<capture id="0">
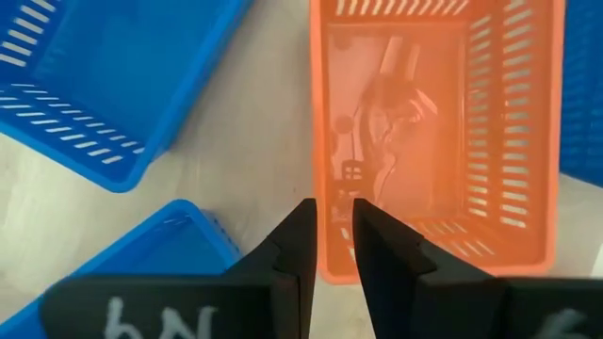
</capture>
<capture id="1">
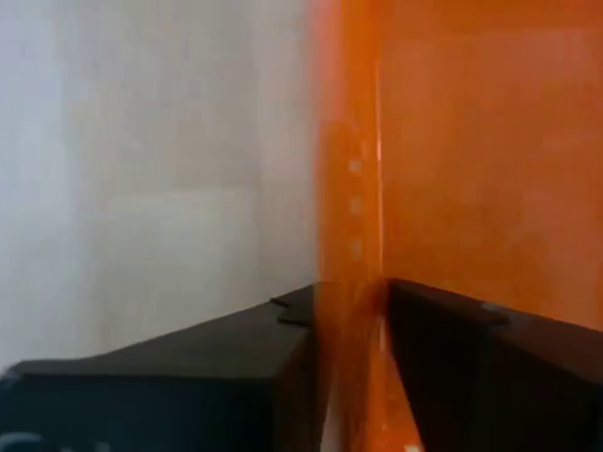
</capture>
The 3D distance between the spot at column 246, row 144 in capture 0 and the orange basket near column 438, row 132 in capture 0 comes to 11.9 cm.
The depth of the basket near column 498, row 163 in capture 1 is 10.3 cm.
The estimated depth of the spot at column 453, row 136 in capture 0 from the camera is 19.1 cm.
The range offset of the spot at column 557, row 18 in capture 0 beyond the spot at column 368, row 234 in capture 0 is 5.5 cm.
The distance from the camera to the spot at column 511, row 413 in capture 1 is 4.8 cm.
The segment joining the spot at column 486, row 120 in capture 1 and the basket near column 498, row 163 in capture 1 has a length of 1.2 cm.
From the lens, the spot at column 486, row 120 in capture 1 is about 10.3 cm away.
